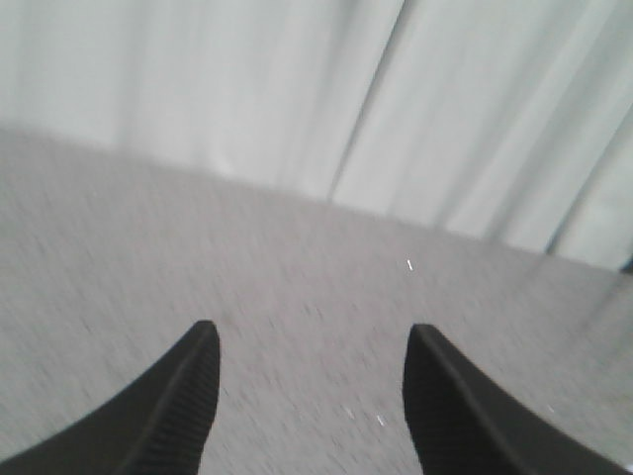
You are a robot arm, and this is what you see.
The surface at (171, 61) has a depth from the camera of five hundred twenty-four millimetres.
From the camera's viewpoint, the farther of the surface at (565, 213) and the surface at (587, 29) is the surface at (565, 213).
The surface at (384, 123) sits five hundred eighty-nine millimetres from the camera.
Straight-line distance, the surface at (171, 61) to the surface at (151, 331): three hundred five millimetres.
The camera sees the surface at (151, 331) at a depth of three hundred forty-eight millimetres.
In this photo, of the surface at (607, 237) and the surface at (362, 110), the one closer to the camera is the surface at (362, 110).
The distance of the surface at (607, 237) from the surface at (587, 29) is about three hundred seventy millimetres.
